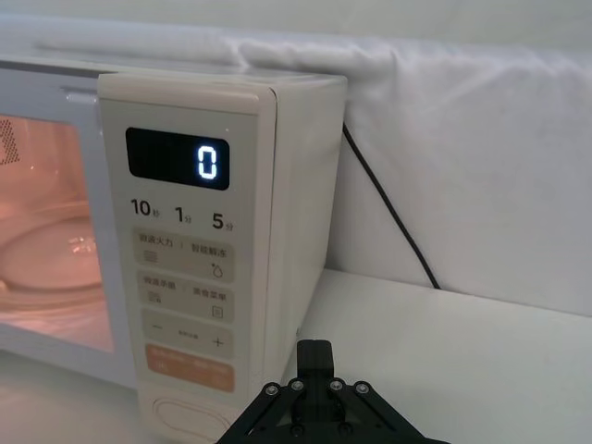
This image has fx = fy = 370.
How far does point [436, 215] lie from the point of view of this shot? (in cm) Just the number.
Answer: 45.3
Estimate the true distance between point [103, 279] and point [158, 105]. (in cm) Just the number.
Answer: 11.2
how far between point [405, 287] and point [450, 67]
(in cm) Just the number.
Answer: 27.5
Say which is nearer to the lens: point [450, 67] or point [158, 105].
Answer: point [158, 105]
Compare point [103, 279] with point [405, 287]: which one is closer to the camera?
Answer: point [103, 279]
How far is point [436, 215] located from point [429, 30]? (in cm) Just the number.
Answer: 25.0
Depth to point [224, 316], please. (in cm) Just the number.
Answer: 20.0
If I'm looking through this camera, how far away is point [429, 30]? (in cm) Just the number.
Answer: 48.1
